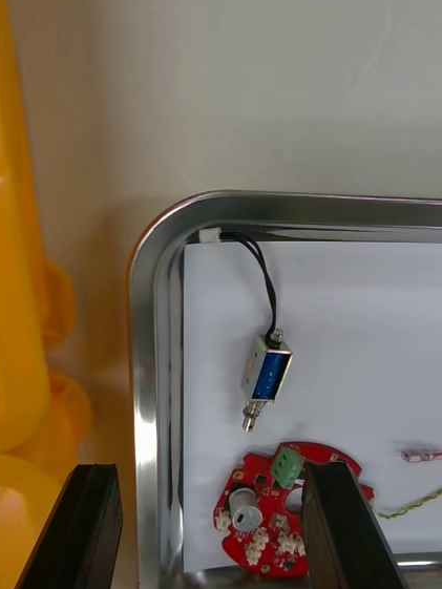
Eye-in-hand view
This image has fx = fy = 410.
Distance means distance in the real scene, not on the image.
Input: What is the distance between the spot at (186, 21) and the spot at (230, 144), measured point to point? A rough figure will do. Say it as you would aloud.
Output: Five centimetres.
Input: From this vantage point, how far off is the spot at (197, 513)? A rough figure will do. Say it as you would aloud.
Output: Twenty-five centimetres.
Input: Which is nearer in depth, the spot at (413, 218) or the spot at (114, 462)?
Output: The spot at (413, 218).
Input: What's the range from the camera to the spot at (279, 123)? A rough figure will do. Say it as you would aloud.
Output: Seventeen centimetres.
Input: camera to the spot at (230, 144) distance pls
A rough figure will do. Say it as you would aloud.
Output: Seventeen centimetres.
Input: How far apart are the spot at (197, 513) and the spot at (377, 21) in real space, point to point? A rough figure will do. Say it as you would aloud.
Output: Twenty-seven centimetres.
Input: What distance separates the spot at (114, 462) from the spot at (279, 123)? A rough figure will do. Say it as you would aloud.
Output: Nineteen centimetres.
